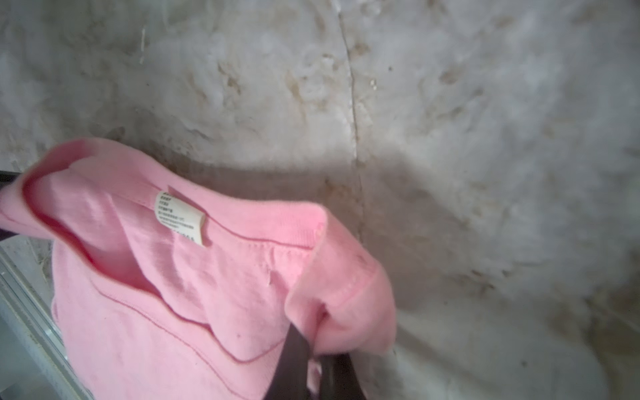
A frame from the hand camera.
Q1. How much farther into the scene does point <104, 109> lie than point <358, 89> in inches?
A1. 2.3 inches.

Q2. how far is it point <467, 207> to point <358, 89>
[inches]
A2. 2.1 inches.

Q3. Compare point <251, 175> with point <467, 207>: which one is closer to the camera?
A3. Point <467, 207>.

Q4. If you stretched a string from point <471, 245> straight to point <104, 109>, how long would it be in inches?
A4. 8.0 inches.

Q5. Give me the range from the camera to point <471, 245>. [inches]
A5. 3.0 inches.

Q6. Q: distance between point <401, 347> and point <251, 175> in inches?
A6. 3.8 inches.

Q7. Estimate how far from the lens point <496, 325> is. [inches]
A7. 3.1 inches.

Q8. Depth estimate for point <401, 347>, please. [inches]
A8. 3.7 inches.

